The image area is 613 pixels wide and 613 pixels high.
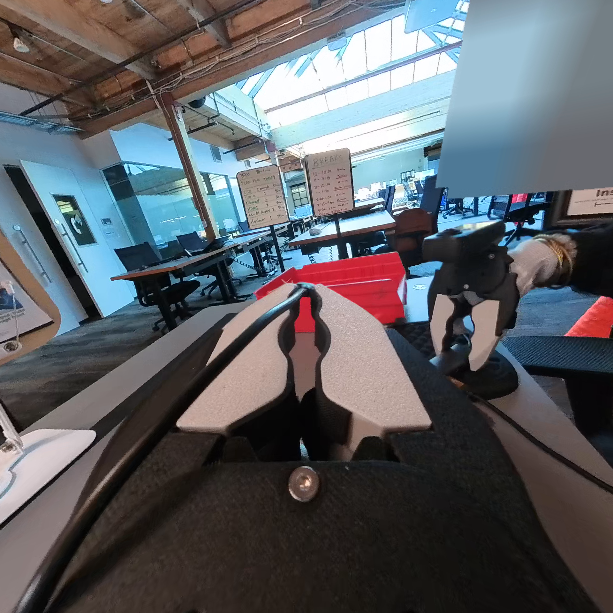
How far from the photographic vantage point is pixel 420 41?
14.563ft

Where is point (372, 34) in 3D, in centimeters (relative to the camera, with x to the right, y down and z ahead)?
(108.0, -444.2, 419.2)

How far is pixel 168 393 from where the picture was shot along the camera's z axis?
72 millimetres

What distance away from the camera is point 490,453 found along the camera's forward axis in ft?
0.189

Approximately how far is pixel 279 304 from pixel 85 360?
3498 millimetres

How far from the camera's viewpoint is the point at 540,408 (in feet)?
0.862

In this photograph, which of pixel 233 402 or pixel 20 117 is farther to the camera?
pixel 20 117

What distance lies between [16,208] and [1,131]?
101.0 centimetres

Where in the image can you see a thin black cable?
(232, 345)

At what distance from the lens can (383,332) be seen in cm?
9.4

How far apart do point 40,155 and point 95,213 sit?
3.204 ft

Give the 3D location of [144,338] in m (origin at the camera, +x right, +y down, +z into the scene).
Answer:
(-1.845, 0.368, 2.923)

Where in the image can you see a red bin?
(351, 282)

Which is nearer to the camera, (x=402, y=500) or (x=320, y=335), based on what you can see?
(x=402, y=500)

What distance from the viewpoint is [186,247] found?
387.9 centimetres

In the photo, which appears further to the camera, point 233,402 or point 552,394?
point 552,394

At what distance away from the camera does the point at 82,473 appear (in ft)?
1.032

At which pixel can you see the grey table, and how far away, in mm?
(109, 391), 492 mm

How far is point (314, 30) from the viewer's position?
324.7 cm

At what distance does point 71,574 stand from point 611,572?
0.892 feet
